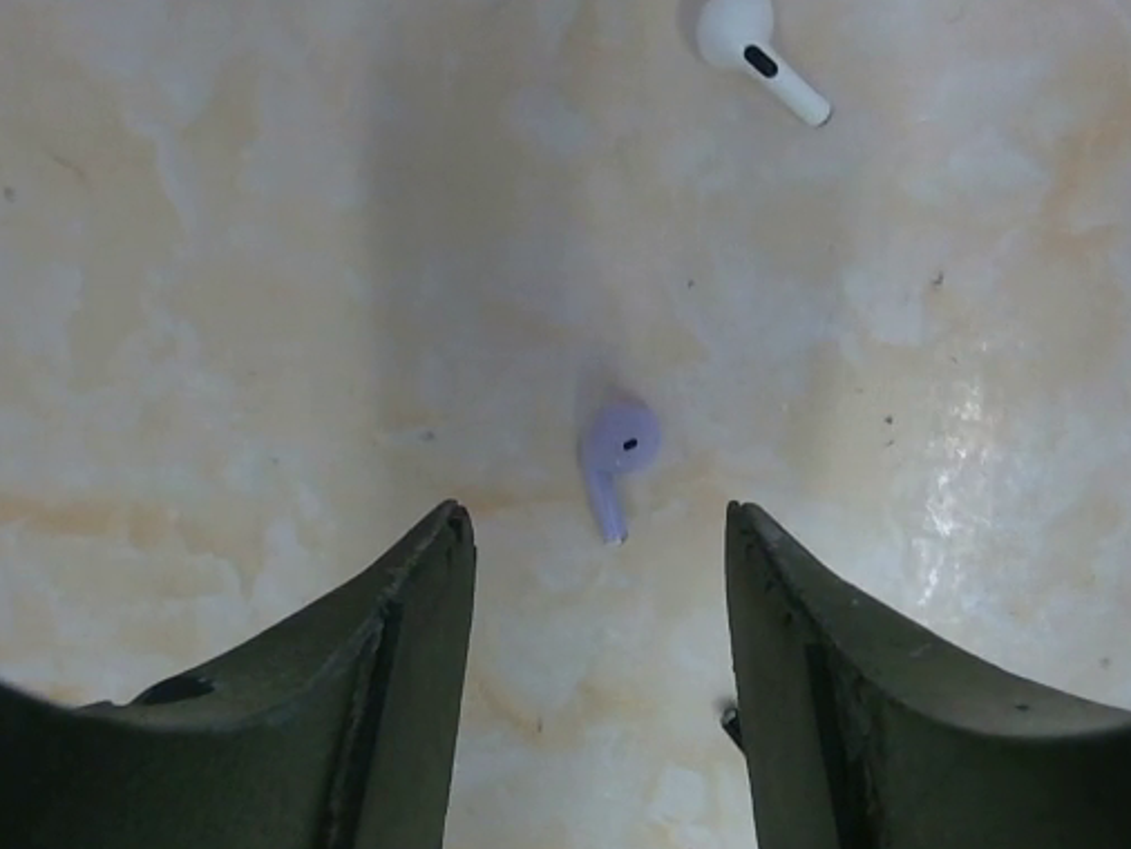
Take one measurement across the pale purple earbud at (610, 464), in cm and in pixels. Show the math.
Actual span ≈ 3.0 cm
Opposite edges: (592, 515), (636, 398)
Span in the image = √((636 − 592)² + (515 − 398)²) = 125 px
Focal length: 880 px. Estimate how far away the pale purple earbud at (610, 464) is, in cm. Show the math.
Distance from the camera = focal length × actual span ÷ span in the image = 880 × 3.0 ÷ 125 = 21.1 cm
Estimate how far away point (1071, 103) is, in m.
0.179
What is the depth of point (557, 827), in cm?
22.4
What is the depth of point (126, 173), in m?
0.189
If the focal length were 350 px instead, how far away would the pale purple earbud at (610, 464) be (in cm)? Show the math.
Distance from the camera = focal length × actual span ÷ span in the image = 350 × 3.0 ÷ 125 = 8.4 cm
